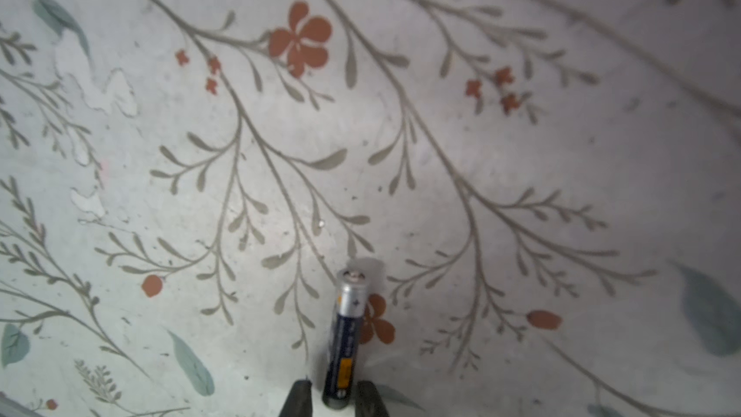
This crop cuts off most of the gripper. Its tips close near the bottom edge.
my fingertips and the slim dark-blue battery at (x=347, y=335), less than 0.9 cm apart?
No
